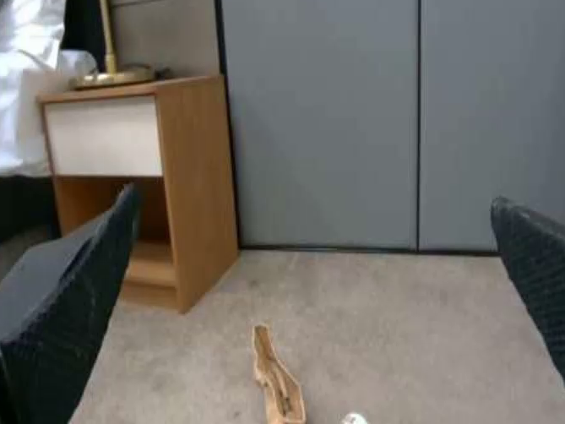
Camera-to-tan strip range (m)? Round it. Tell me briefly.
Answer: The scene depth at the tan strip is 0.70 m.
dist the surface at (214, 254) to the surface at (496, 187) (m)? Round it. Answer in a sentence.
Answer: The estimated distance from the surface at (496, 187) to the surface at (214, 254) is 0.78 m.
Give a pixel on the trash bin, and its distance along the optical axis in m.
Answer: I can't find the trash bin in this picture.
